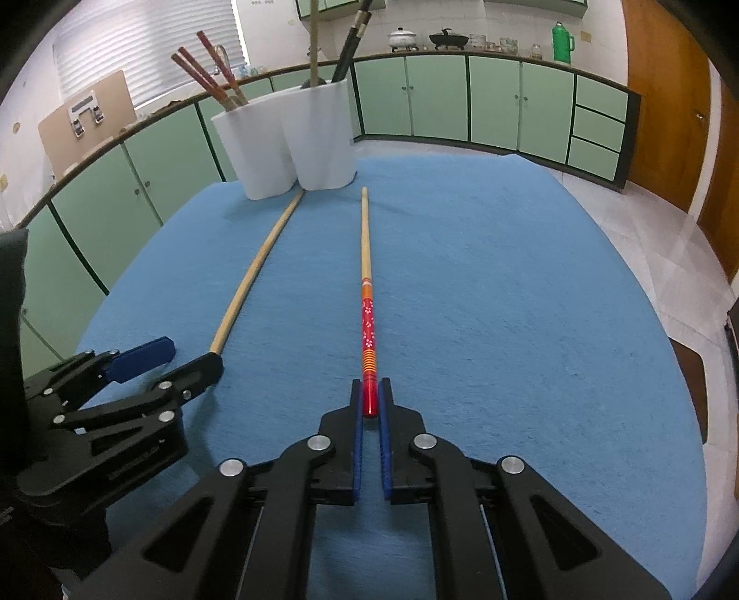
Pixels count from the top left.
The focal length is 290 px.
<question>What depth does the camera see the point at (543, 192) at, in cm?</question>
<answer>Around 25.1 cm.</answer>
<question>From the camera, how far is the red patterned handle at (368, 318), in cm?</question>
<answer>Around 15.8 cm.</answer>
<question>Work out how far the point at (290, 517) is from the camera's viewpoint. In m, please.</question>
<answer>Around 0.048 m.</answer>
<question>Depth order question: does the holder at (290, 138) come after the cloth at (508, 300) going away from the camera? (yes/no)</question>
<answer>Yes.</answer>
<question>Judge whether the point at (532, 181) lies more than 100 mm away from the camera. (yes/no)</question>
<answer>Yes.</answer>
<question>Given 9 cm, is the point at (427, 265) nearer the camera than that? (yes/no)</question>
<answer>No.</answer>
